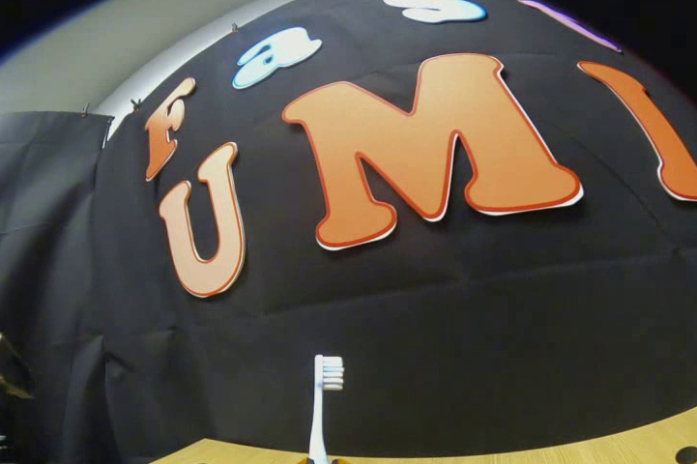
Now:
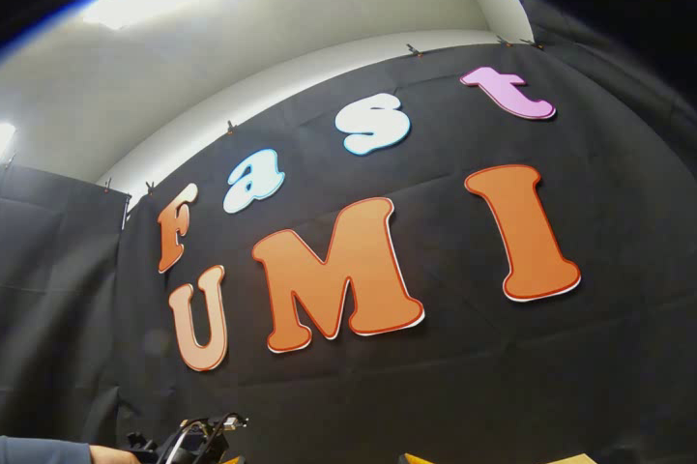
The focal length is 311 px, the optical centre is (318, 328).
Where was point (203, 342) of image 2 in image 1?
[208, 254]
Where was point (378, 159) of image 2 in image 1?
[457, 29]
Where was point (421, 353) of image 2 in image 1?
[576, 250]
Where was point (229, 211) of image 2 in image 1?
[241, 87]
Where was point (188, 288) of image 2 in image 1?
[183, 186]
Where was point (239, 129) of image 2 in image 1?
[247, 26]
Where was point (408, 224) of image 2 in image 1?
[527, 85]
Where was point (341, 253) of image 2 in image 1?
[437, 103]
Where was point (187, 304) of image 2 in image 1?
[182, 206]
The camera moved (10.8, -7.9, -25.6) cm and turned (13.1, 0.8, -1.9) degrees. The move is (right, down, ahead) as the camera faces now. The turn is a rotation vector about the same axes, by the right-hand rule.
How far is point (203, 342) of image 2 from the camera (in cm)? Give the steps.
Same point in image 1: (208, 254)
Lens distortion: too large to triangulate
Estimated depth ≈ 81.0 cm
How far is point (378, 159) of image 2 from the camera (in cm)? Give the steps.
Same point in image 1: (457, 29)
Lens distortion: too large to triangulate
Estimated depth ≈ 58.0 cm
